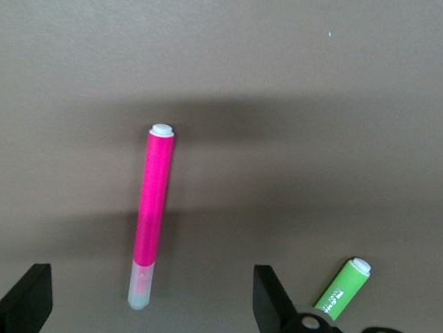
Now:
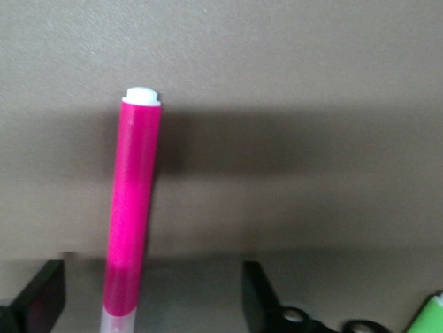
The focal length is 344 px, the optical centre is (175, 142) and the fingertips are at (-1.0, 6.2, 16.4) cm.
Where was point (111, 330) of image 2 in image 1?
[139, 276]
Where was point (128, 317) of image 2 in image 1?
[150, 267]
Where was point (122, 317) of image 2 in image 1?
[146, 267]
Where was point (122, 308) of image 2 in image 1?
[146, 260]
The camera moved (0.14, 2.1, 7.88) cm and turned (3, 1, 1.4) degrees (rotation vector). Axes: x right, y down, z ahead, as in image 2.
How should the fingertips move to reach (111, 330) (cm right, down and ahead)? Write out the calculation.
Match in image 1: (139, 276)
Lens distortion: small
With the camera's turn undone = (139, 276) rotated by (-3, -1, -1.4) degrees = (136, 298)
Disparity in y = 298 - 330 = -32 px
Pixels from centre = 298 - 142 = 156 px
Depth = (focal length × move down - pixels from centre × move ahead) / disparity = (344 × 2.1 - 156 × 7.88) / (-32) = (722.4 - 1229.28) / (-32) = -506.88 / (-32) = 15.8 cm
Right of the camera = (x - centre x) × depth / focal length = (111 - 175) × 15.8 / 344 = -2.9 cm
Down from the camera = (y - centre y) × depth / focal length = (330 - 142) × 15.8 / 344 = 8.6 cm
Offset = (right, down, depth) - fingertips = (-2.9, 8.6, 15.8) - (-1.0, 6.2, 16.4) = (-1.9, 2.4, -0.6) cm
Between the fingers? no
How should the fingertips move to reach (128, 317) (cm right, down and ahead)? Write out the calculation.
Match in image 1: (150, 267)
Lens distortion: small
With the camera's turn undone = (150, 267) rotated by (-3, -1, -1.4) degrees = (147, 289)
Disparity in y = 289 - 317 = -28 px
Pixels from centre = 289 - 142 = 147 px
Depth = (focal length × move down - pixels from centre × move ahead) / disparity = (344 × 2.1 - 147 × 7.88) / (-28) = (722.4 - 1158.36) / (-28) = -435.96 / (-28) = 15.6 cm
Right of the camera = (x - centre x) × depth / focal length = (128 - 175) × 15.6 / 344 = -2.1 cm
Down from the camera = (y - centre y) × depth / focal length = (317 - 142) × 15.6 / 344 = 7.9 cm
Offset = (right, down, depth) - fingertips = (-2.1, 7.9, 15.6) - (-1.0, 6.2, 16.4) = (-1.1, 1.7, -0.8) cm
Between the fingers? maybe
